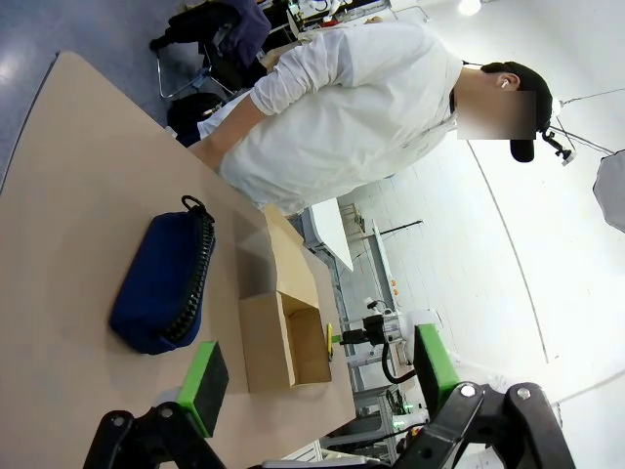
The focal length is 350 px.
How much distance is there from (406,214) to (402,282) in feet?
3.153

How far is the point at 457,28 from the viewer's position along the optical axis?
4.367 meters

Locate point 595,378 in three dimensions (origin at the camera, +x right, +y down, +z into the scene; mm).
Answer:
(3322, 1641, 3010)

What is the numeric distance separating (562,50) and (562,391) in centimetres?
452.2

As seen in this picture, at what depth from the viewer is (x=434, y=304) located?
13.729 feet

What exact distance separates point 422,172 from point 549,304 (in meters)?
2.508

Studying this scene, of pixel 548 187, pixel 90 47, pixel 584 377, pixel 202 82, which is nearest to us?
pixel 90 47

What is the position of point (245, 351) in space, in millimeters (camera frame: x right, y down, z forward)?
(-129, 210, 638)

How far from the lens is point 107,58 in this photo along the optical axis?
1.558 meters

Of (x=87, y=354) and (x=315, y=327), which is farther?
(x=315, y=327)

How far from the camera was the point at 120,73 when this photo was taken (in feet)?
5.438

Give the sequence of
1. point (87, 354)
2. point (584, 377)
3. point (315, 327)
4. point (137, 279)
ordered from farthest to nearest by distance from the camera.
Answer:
point (584, 377), point (315, 327), point (137, 279), point (87, 354)

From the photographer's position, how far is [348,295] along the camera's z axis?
434.7 centimetres

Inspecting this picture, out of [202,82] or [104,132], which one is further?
[202,82]

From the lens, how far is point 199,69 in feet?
8.628

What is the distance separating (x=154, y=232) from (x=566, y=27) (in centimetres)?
604.9

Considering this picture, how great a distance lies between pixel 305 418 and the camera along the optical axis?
786mm

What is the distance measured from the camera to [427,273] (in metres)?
4.347

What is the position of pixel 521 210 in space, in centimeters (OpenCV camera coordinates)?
(273.1, -38.1, 410.5)

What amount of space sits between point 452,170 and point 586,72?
8.276 feet

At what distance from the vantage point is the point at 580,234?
3646 millimetres

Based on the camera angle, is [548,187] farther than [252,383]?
Yes

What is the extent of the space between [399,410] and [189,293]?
2820 mm
